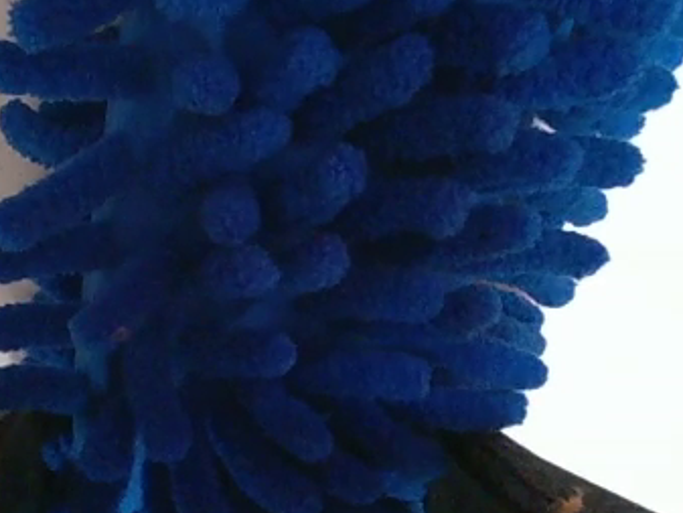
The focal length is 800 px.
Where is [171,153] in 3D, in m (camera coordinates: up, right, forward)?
(0.012, -0.021, 0.095)

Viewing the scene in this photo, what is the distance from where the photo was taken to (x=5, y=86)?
0.094 metres

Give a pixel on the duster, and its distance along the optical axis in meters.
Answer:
[311,126], 0.097 meters

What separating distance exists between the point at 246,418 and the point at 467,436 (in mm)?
33

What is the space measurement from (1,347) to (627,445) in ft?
0.404

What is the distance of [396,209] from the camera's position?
0.331 feet

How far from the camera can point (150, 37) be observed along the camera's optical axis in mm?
93

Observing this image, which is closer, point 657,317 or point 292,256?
point 292,256

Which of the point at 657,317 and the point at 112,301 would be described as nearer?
the point at 112,301

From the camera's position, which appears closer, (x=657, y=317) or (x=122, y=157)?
(x=122, y=157)

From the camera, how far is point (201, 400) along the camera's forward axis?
110mm

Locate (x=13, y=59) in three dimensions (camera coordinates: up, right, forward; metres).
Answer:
(0.023, -0.039, 0.092)

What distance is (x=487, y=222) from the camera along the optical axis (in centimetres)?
10.3

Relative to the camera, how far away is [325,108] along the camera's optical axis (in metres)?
0.096

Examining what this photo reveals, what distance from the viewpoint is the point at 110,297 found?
9.9 cm

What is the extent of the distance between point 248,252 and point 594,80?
4.5cm

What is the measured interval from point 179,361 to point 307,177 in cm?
3.0

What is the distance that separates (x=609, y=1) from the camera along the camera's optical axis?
94mm
